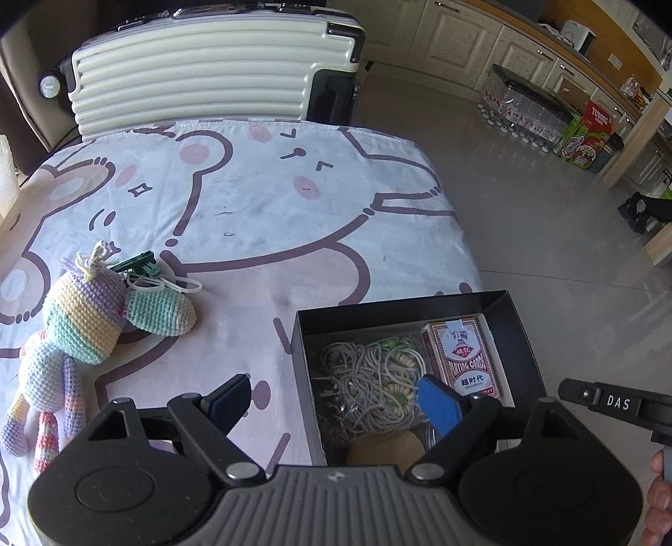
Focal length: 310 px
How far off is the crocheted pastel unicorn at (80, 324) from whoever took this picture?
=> Seen from the camera, the crocheted pastel unicorn at (80, 324) lies at a depth of 7.1 in.
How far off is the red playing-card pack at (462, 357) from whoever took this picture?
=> Seen from the camera, the red playing-card pack at (462, 357) lies at a depth of 10.7 in.
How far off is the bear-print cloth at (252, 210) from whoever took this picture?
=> Seen from the camera, the bear-print cloth at (252, 210) lies at a depth of 13.1 in.
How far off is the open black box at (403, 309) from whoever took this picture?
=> Seen from the camera, the open black box at (403, 309) lies at a depth of 9.9 in.
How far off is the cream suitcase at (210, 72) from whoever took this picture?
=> Seen from the camera, the cream suitcase at (210, 72) lies at a depth of 13.1 in.
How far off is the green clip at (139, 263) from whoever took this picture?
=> Seen from the camera, the green clip at (139, 263) lies at a depth of 10.1 in.
